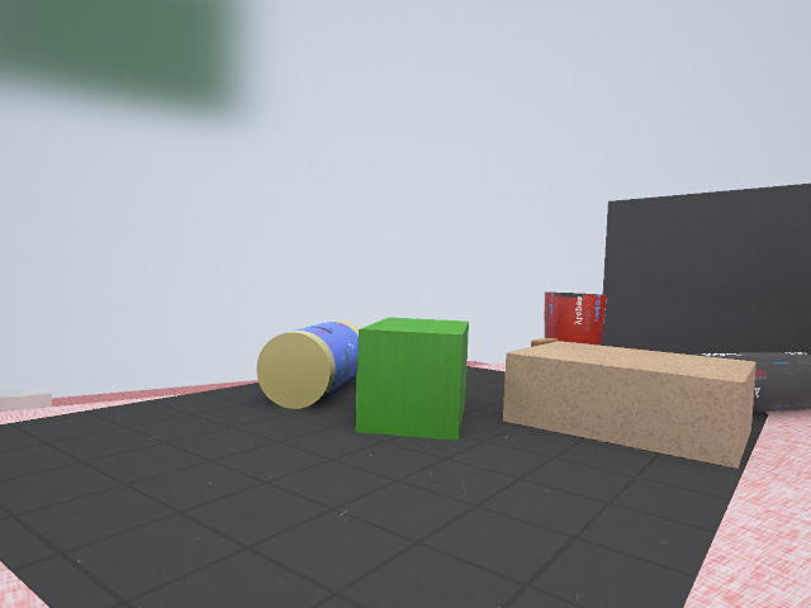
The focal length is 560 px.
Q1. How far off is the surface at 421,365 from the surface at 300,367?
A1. ~11 cm

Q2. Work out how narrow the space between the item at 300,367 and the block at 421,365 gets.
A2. ~3 cm

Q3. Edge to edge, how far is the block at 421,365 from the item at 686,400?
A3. ~3 cm

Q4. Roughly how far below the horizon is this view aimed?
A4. ~3 deg

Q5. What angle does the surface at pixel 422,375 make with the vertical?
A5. ~0 deg

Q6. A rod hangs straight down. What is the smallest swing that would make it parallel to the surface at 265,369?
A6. ~0 deg

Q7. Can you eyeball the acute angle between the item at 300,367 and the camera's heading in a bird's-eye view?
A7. ~9 deg

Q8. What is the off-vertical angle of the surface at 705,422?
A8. ~0 deg

